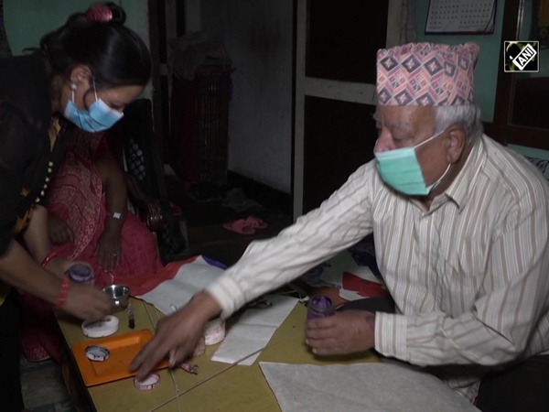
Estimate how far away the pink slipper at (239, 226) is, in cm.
463.7
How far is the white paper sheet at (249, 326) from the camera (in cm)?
155.9
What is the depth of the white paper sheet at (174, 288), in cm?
181.6
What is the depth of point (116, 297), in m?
1.73
